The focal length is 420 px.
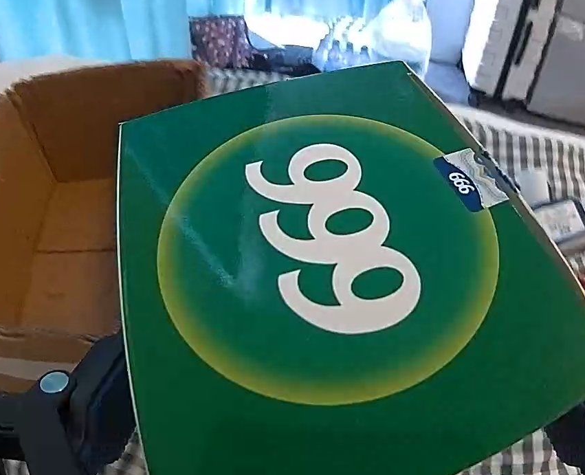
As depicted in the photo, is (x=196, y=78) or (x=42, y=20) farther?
(x=42, y=20)

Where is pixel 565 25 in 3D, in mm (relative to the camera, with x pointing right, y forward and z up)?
(1093, 1283, 829)

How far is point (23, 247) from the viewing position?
0.380 m

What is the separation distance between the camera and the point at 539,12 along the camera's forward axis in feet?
4.198

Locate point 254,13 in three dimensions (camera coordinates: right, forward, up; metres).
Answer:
(-0.230, 2.029, 1.180)

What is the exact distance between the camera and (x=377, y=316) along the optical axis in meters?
0.079

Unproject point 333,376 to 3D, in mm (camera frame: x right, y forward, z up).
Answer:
(7, 73, -25)

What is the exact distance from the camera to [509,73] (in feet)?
5.014

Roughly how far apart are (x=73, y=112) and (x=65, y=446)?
408mm

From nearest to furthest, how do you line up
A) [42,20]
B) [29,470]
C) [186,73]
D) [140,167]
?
[29,470], [140,167], [186,73], [42,20]

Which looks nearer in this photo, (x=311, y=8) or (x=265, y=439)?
(x=265, y=439)

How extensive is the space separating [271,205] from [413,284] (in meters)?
0.036

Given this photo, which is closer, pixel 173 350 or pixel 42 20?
pixel 173 350

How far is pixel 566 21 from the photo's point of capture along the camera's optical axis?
4.173 feet

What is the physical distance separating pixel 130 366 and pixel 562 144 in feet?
1.918

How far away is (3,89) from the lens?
580 millimetres

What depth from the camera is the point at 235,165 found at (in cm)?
10.4

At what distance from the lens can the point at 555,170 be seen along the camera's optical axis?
471 millimetres

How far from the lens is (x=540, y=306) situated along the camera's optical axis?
7.5cm

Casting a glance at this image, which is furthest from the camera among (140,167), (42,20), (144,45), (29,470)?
(144,45)

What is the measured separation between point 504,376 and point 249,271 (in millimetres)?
54

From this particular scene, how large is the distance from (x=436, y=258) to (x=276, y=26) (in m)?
2.176
